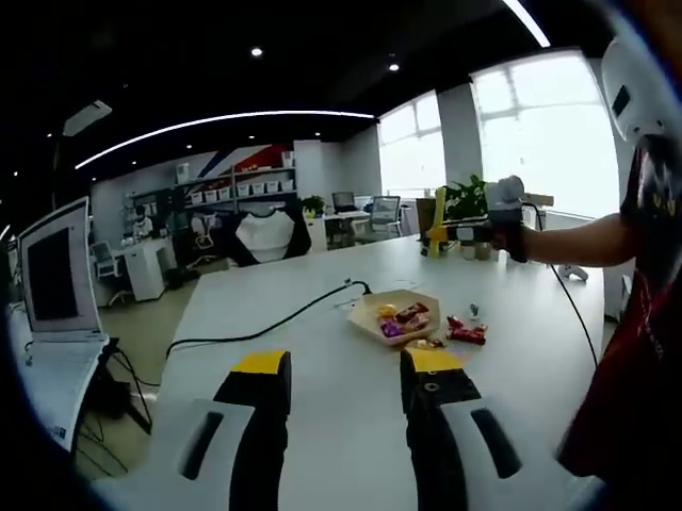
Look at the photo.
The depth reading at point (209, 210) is 13.5 ft.
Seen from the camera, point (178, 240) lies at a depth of 10.0 ft.
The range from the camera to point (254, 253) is 3.5 ft.
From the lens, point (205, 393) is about 0.9 ft away.
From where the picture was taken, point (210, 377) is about 1.0 ft away.
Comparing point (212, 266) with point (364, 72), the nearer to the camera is point (364, 72).
